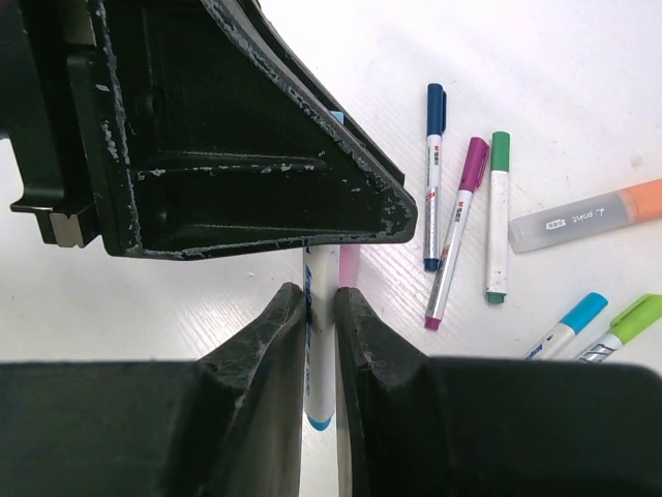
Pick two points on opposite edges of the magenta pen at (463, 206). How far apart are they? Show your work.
Real span ≈ 13.9 cm
Edge pixels: (432, 329), (481, 139)
Span in the image = √((481 - 432)² + (329 - 139)²) = 196 px
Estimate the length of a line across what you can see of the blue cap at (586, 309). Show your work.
Real span ≈ 2.9 cm
Edge pixels: (569, 326), (601, 296)
Span in the image = √((601 - 569)² + (326 - 296)²) = 44 px
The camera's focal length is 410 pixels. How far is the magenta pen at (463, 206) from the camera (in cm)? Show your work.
Distance from the camera = focal length · real span / span in the image = 410 · 13.9 / 196 = 29.1 cm
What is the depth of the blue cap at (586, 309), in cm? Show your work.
Distance from the camera = focal length · real span / span in the image = 410 · 2.9 / 44 = 27.0 cm
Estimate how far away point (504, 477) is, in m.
0.028
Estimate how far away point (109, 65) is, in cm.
8.7
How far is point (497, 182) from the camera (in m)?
0.282
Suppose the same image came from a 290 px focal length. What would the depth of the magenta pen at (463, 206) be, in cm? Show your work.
Distance from the camera = focal length · real span / span in the image = 290 · 13.9 / 196 = 20.6 cm
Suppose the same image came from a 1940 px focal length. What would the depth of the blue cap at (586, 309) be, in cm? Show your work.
Distance from the camera = focal length · real span / span in the image = 1940 · 2.9 / 44 = 127.9 cm
